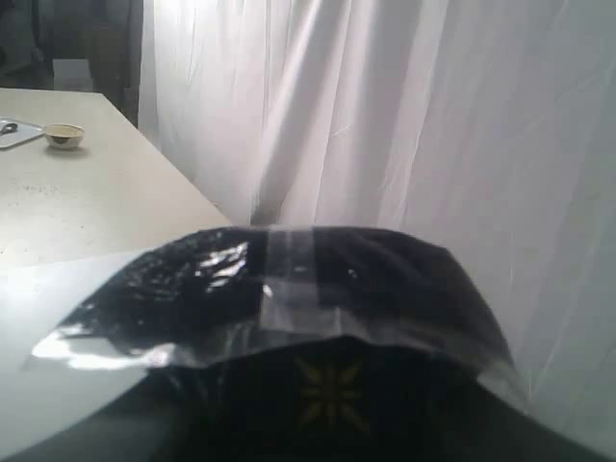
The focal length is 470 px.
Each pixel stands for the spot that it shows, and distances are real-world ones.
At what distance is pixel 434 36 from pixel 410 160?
0.656ft

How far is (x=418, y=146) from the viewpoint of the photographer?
0.796 meters

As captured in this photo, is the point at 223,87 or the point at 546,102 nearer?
the point at 546,102

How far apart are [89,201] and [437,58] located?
96.8 cm

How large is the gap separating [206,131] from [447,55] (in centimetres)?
91.2

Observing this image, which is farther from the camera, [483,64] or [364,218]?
[364,218]

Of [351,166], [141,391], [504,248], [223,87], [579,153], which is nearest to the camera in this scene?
[141,391]

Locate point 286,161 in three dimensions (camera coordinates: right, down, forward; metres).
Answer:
(-0.049, -0.115, 1.117)

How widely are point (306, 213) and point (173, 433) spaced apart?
3.382 ft

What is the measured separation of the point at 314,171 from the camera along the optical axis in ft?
3.411

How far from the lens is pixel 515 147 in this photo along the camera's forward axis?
2.156 ft

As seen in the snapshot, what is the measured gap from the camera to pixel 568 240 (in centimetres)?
62.0

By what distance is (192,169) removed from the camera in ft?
5.412

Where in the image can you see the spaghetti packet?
(308, 290)

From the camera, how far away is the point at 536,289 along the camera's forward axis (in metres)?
0.668

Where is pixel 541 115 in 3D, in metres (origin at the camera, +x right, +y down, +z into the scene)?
(0.304, -0.122, 0.621)

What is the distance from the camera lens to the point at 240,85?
1.227m

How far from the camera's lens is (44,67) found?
2634 millimetres

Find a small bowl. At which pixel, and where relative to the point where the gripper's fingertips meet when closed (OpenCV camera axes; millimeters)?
[64,135], offset (-777, -271, 1412)
